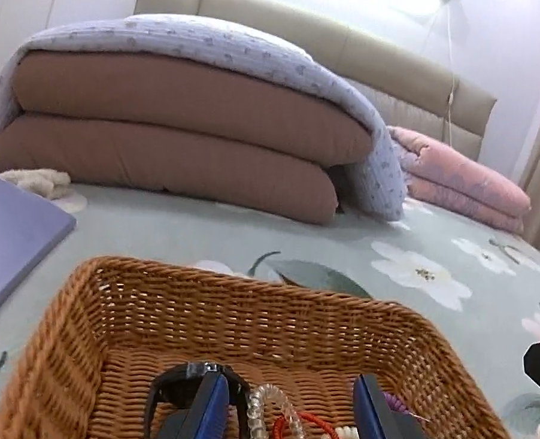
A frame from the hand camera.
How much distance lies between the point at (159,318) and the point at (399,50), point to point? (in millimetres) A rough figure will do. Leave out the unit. 1775
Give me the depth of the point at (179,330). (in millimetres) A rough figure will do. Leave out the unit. 260
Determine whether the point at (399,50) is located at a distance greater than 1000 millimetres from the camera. yes
